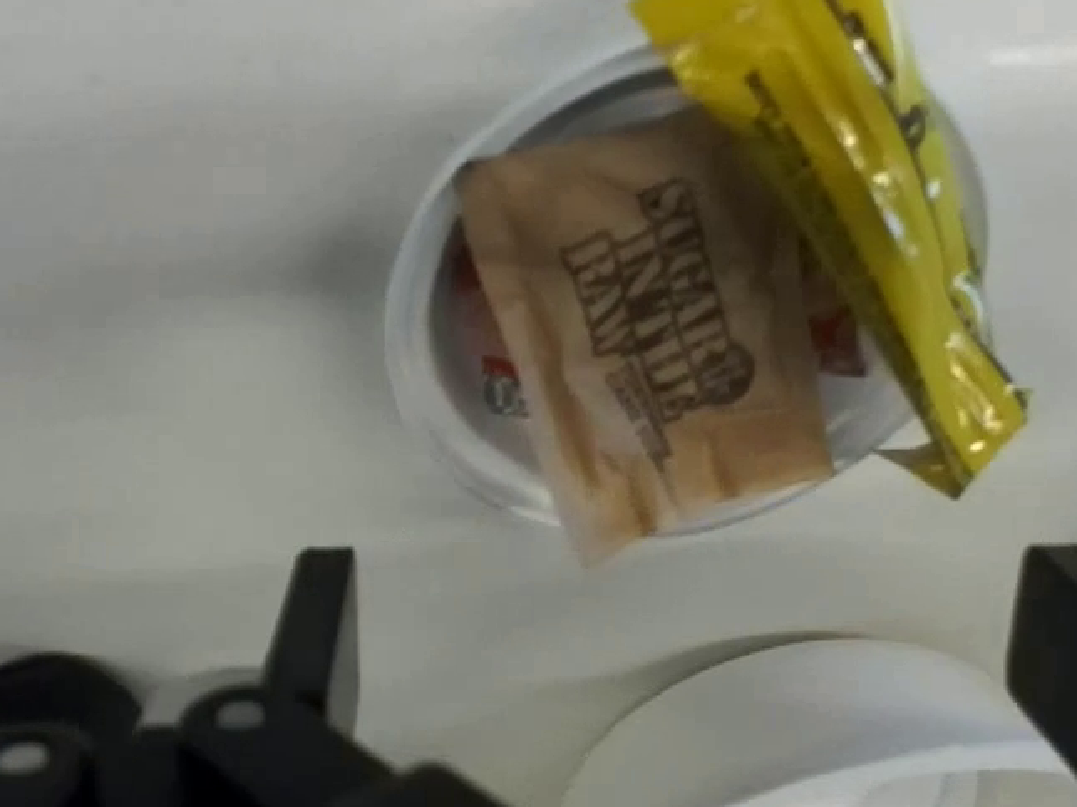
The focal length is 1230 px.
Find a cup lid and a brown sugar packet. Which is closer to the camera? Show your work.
Cup lid: at (414, 323), depth ≈ 20.0 cm
Brown sugar packet: at (657, 323), depth ≈ 17.7 cm
Comparison: 17.7 < 20.0
Closer: brown sugar packet
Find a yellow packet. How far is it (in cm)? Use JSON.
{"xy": [839, 181], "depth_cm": 16.1}
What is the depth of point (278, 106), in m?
0.177
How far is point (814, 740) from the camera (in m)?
0.217
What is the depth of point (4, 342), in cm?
19.6
